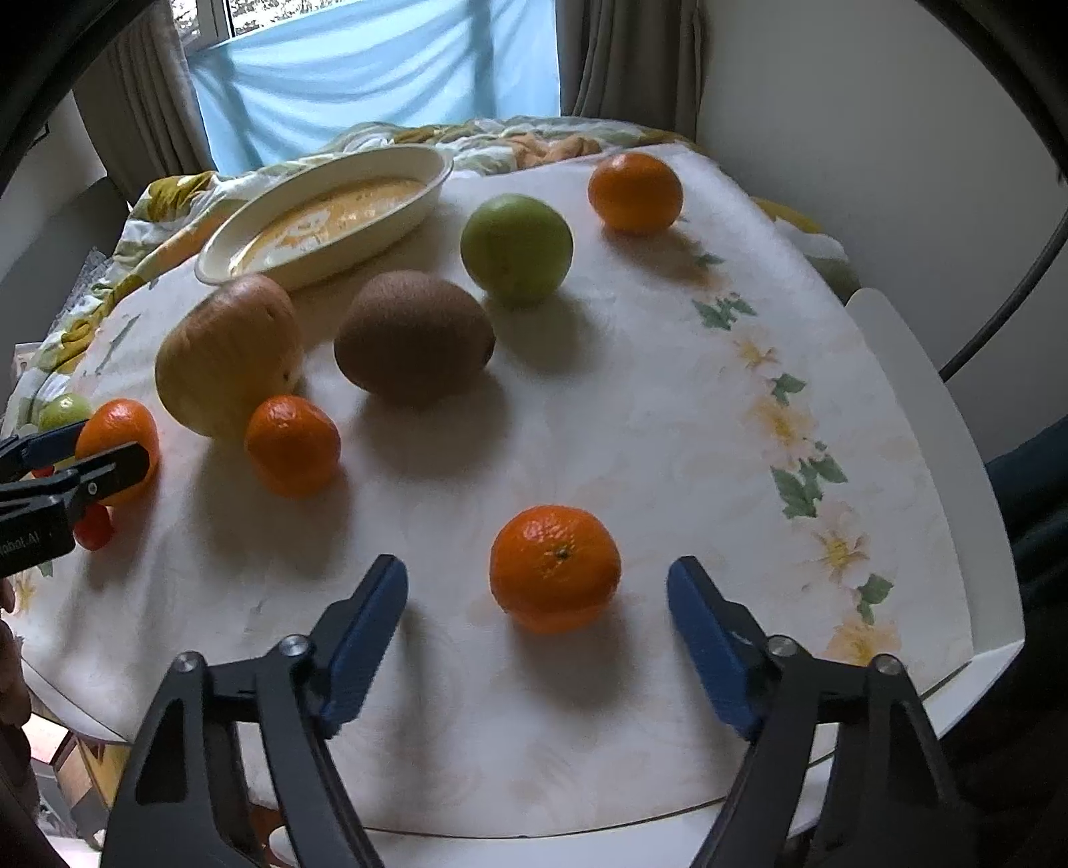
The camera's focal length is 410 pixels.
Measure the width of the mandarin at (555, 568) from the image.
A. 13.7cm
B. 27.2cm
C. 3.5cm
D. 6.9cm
C
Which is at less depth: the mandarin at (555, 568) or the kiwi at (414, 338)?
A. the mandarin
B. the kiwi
A
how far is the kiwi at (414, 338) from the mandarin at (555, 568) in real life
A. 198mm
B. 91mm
B
